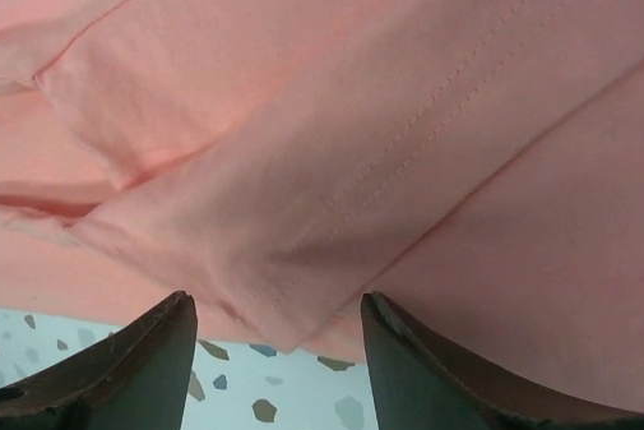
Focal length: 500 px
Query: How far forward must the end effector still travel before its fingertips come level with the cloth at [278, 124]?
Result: 4.7 cm
